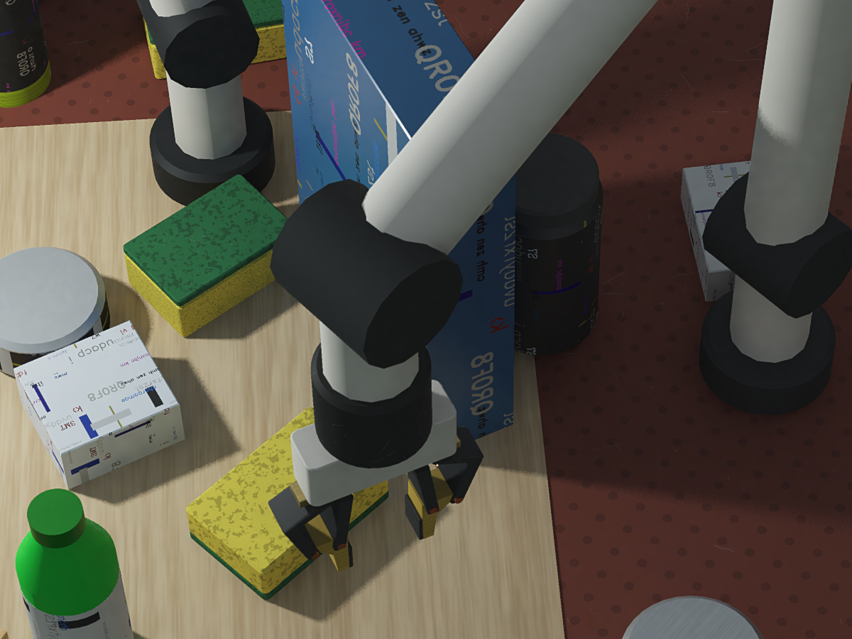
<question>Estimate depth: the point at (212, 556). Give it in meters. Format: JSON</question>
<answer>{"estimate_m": 1.60}</answer>
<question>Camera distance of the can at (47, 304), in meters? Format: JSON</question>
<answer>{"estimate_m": 1.68}</answer>
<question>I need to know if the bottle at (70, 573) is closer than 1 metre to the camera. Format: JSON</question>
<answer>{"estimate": false}</answer>
